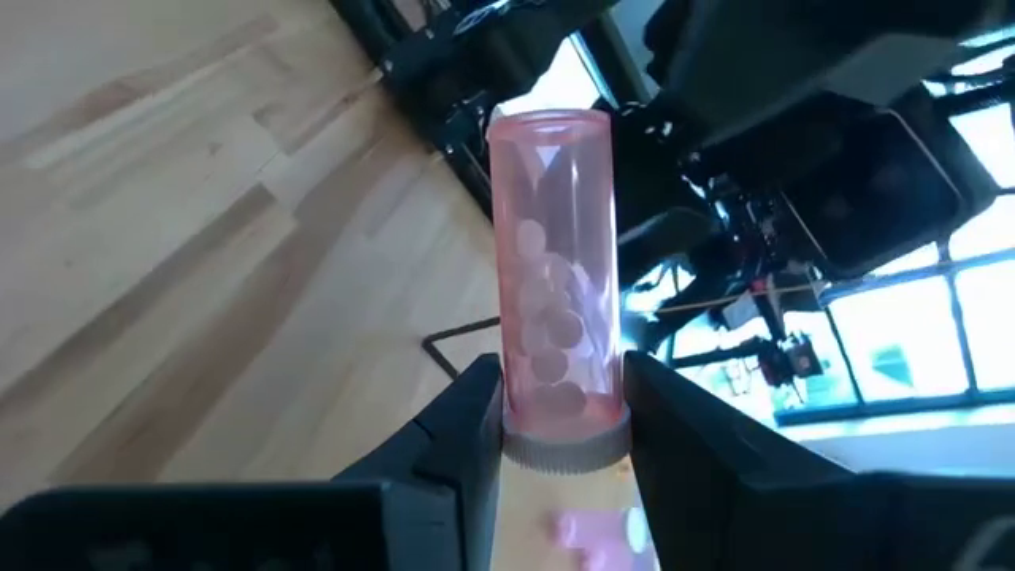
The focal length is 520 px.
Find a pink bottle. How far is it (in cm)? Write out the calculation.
Location: (551, 156)
Endpoints: (500, 295), (615, 289)
Size in pixels = sqrt((615 - 500)^2 + (295 - 289)^2) = 115 px
True size ≈ 2.1 cm
Distance from the camera = focal length * true size / size in pixels = 520 * 2.1 / 115 = 9.5 cm
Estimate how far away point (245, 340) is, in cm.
36.4
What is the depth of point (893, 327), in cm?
396.7
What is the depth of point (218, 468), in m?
0.328
